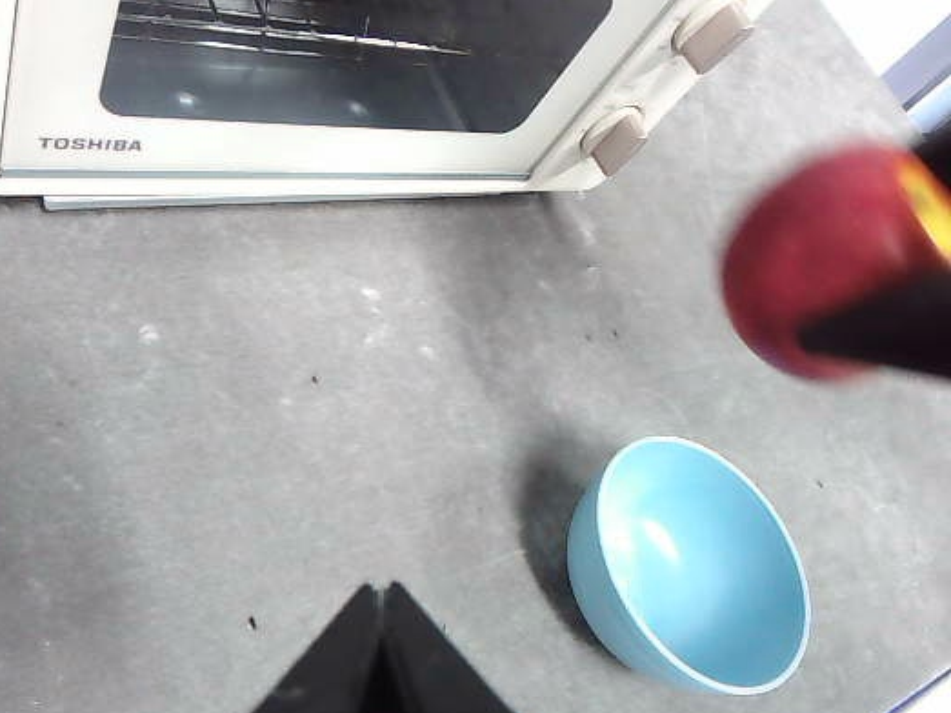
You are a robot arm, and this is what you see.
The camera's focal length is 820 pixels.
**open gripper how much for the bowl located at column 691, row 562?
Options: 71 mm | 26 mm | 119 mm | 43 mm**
119 mm

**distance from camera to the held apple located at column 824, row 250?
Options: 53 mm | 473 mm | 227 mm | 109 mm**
227 mm

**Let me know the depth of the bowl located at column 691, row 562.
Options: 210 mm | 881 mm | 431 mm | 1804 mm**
431 mm

